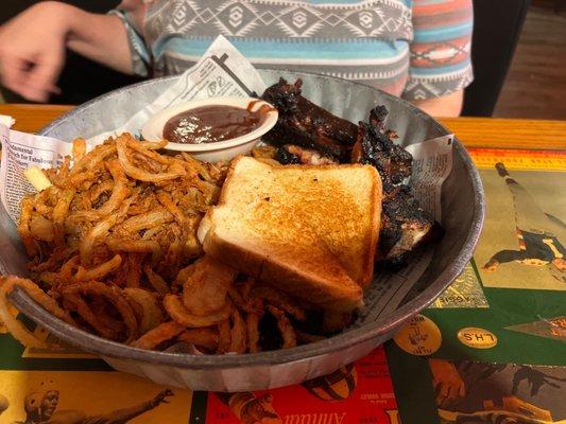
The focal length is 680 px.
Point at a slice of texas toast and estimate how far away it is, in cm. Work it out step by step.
Location: (298, 229)
Opposite edges: (207, 212), (375, 246)
Size in the image = sqrt((375 - 207)**2 + (246 - 212)**2) = 171 px
Actual size ~ 11.9 cm
Depth = focal length * actual size / size in the image = 680 * 11.9 / 171 = 47.3 cm
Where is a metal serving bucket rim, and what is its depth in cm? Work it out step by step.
Location: (271, 355)
Opposite edges: (38, 323), (475, 244)
Size in the image = sqrt((475 - 38)**2 + (323 - 244)**2) = 444 px
Actual size ~ 24.6 cm
Depth = focal length * actual size / size in the image = 680 * 24.6 / 444 = 37.7 cm
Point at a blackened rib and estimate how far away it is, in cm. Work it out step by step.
Location: (396, 195)
Opposite edges: (373, 110), (402, 263)
Size in the image = sqrt((402 - 373)**2 + (263 - 110)**2) = 156 px
Actual size ~ 11.6 cm
Depth = focal length * actual size / size in the image = 680 * 11.6 / 156 = 50.6 cm
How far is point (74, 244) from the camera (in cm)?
48.3
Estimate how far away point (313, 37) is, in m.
0.64
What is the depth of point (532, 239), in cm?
53.2
